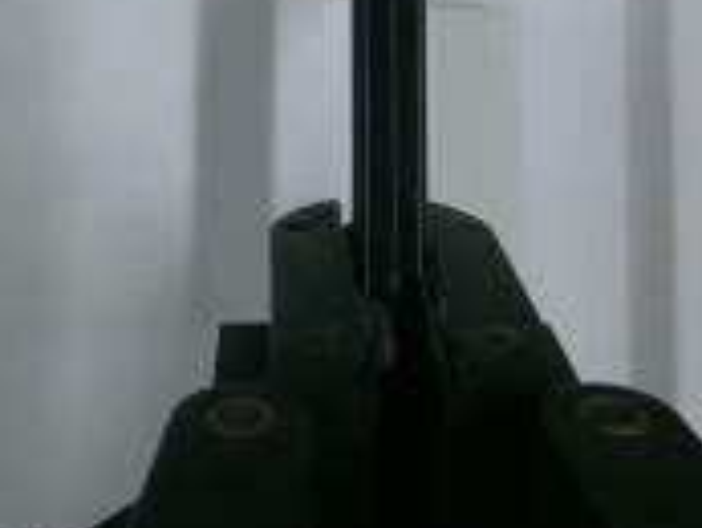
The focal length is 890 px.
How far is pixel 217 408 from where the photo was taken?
0.241 ft

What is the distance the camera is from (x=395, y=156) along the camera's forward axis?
0.094 metres

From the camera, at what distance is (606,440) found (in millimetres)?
71

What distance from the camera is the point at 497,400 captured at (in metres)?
0.079

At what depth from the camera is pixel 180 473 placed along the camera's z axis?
65 mm

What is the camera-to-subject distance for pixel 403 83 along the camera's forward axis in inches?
3.71

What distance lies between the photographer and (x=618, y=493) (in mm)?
65

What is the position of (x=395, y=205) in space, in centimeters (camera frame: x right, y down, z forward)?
(0.5, -0.6, 9.5)

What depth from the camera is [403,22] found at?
94 mm

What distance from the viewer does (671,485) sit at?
2.59 inches
